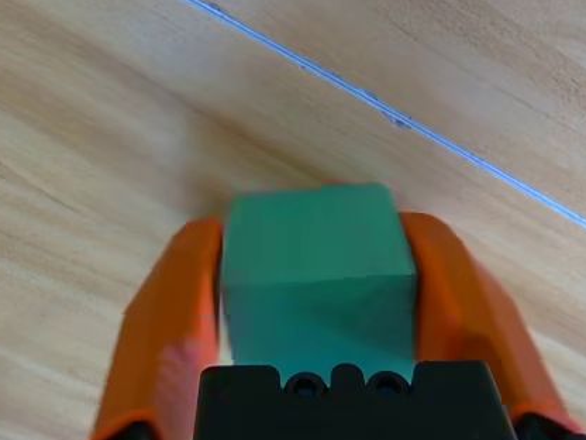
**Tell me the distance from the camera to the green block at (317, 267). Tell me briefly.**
Roughly 0.119 m.

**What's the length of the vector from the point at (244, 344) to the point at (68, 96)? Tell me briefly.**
Estimated: 0.074 m.

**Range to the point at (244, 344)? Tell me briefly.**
0.123 m, roughly.

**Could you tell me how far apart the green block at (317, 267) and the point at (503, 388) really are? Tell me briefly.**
Close to 0.044 m.

